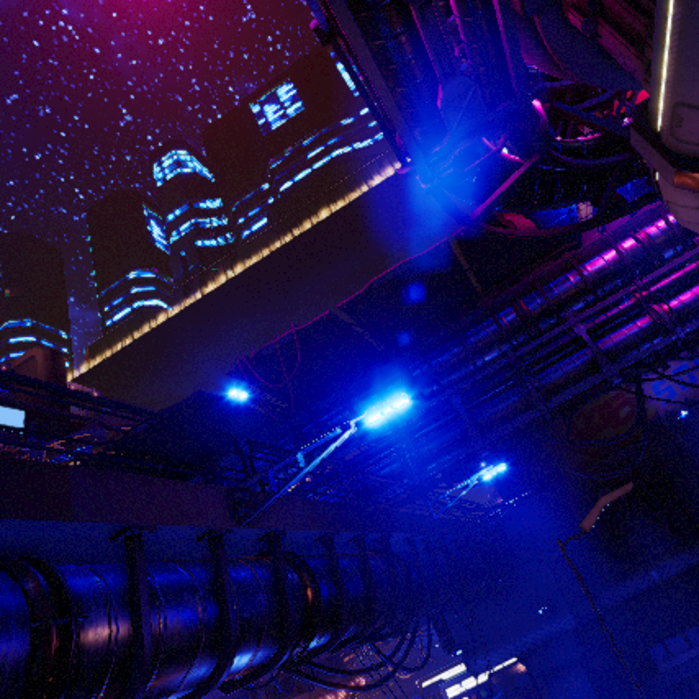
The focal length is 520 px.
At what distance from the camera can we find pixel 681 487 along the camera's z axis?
2471 cm

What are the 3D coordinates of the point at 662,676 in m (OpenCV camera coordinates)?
(13.86, 14.38, 22.47)

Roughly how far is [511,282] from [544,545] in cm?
1505

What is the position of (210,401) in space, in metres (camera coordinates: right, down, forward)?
(-4.65, 1.75, 18.90)

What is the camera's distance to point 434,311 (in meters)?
19.2

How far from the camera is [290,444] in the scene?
21388 mm

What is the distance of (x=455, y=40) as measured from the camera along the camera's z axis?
10.4 metres

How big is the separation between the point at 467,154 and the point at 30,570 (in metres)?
9.34

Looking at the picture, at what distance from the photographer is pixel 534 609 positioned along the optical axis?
83.3 feet

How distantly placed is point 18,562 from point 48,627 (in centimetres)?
85

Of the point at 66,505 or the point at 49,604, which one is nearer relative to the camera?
the point at 49,604

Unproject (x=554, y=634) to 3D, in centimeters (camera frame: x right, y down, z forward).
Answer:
(1002, 1372, 2518)

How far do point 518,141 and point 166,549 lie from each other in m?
9.68

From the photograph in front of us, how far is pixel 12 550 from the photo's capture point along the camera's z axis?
637 cm

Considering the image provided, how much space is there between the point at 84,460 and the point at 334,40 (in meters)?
16.5

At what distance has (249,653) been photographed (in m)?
8.34

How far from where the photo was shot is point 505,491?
2979 centimetres

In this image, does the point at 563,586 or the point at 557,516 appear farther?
the point at 557,516

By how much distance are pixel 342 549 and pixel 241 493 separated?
5.58 meters

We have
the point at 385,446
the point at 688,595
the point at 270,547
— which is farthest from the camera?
the point at 688,595

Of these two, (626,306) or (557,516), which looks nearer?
(626,306)

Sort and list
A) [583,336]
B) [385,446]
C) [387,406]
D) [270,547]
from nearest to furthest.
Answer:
[387,406] → [270,547] → [583,336] → [385,446]

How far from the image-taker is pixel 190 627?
23.7ft
